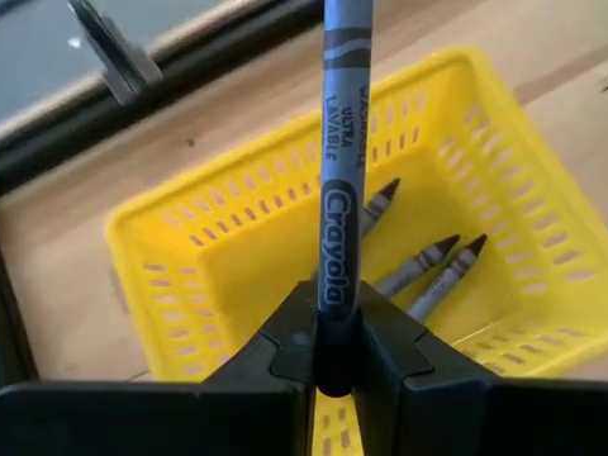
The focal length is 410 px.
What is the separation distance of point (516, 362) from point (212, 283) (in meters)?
0.129

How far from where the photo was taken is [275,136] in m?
0.150

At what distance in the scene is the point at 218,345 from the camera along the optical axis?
0.582 ft

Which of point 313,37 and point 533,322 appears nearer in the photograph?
point 533,322

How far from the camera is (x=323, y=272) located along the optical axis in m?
0.082

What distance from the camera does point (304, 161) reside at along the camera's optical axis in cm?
16.9

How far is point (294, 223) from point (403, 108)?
0.235 ft

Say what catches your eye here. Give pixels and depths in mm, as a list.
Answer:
- grey crayon [337,151]: 77 mm
- yellow bin [202,247]: 190 mm

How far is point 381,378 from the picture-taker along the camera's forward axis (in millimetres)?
67

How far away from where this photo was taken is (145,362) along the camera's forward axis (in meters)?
0.192

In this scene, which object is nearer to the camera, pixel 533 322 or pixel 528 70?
pixel 533 322

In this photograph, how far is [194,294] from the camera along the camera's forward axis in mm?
180

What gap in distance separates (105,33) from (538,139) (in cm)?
19.8

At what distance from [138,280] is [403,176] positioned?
127mm

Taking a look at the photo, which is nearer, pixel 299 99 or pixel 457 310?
pixel 457 310

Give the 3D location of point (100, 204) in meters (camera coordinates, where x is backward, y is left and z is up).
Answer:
(-0.215, 0.108, 0.012)

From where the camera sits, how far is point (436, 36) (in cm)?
21.8

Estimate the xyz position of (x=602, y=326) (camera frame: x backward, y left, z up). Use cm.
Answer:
(-13.2, -9.5, -3.1)
